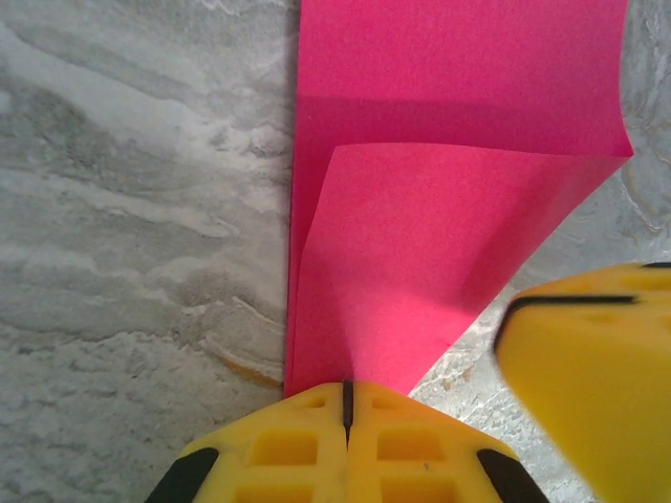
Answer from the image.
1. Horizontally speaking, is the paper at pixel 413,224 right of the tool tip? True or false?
true
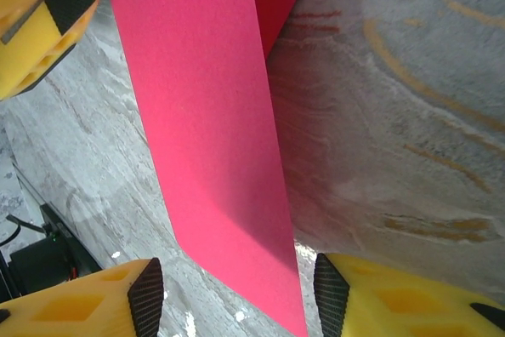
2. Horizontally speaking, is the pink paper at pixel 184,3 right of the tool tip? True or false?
false
